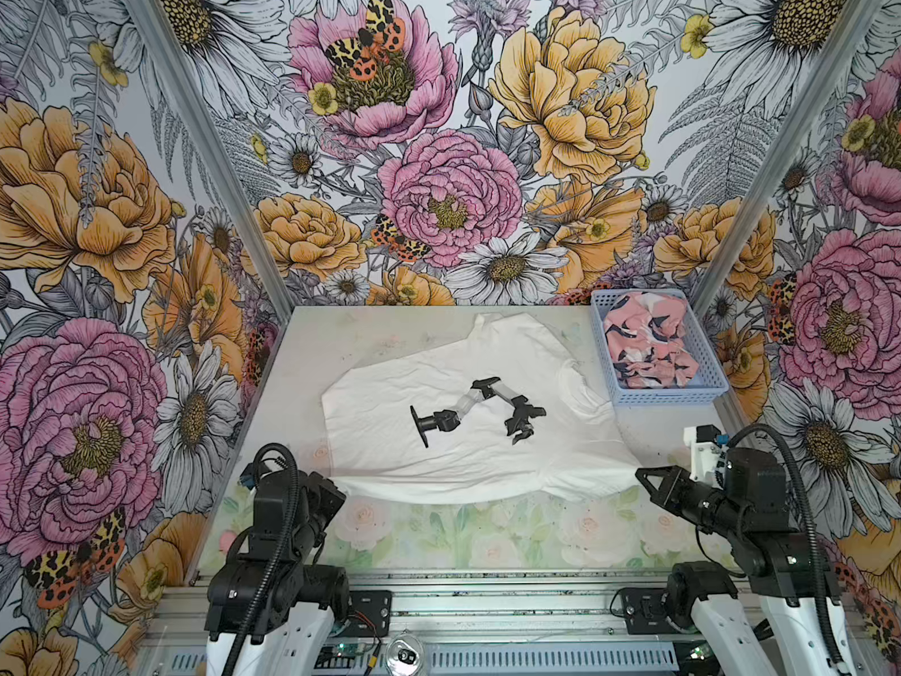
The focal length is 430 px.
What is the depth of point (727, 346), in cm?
114.6
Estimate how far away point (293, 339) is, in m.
1.155
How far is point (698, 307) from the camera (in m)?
1.258
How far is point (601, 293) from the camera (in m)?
1.191
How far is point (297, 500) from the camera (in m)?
0.511
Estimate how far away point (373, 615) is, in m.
0.747
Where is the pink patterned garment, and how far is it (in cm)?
(645, 331), 111.2 cm
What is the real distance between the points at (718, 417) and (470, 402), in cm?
59.0
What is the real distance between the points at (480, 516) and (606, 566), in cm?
25.4
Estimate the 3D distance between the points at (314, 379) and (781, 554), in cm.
95.8
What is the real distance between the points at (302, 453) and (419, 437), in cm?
25.7
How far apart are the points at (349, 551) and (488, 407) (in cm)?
41.5
